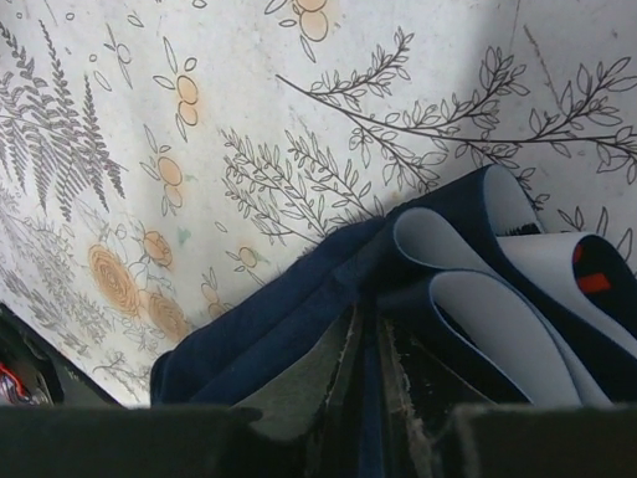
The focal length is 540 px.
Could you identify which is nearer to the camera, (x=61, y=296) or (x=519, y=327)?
(x=519, y=327)

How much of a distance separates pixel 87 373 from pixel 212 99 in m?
0.264

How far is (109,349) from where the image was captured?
12.59 inches

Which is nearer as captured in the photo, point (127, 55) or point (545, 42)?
point (545, 42)

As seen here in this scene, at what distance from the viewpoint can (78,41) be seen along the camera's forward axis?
7.95 inches

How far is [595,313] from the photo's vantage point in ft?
0.334

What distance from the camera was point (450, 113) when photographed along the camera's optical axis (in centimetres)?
11.8

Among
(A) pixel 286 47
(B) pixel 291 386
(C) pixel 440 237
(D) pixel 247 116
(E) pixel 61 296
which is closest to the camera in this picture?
(B) pixel 291 386

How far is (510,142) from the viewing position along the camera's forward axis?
11.2 centimetres

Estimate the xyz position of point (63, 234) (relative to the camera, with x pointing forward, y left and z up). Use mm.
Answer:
(288, 129, 2)

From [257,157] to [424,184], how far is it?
2.28 inches

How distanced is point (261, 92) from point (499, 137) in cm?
7.1

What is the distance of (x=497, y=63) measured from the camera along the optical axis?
0.107m

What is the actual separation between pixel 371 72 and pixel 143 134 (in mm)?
106

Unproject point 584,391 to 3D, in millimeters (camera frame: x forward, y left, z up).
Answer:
(104, -54, -31)

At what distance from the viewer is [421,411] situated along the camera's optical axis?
0.242 feet

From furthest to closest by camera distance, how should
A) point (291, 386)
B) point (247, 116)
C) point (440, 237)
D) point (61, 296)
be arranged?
point (61, 296) → point (247, 116) → point (440, 237) → point (291, 386)

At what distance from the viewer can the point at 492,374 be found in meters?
0.097

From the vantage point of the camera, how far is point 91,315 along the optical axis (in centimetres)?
31.5

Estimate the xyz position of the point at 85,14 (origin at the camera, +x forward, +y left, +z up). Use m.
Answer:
(0.192, 0.079, 0.077)

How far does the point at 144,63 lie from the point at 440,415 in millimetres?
156

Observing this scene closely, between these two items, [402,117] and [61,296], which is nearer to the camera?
[402,117]

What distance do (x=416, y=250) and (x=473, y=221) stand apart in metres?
0.013
